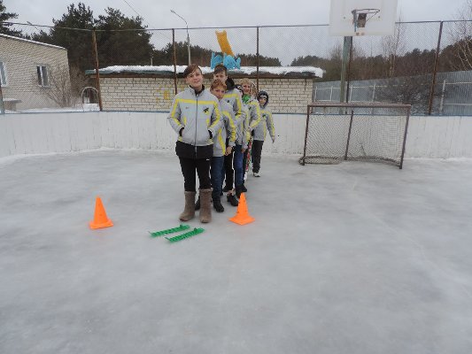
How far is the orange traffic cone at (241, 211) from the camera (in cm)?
360.0
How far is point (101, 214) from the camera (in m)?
3.441
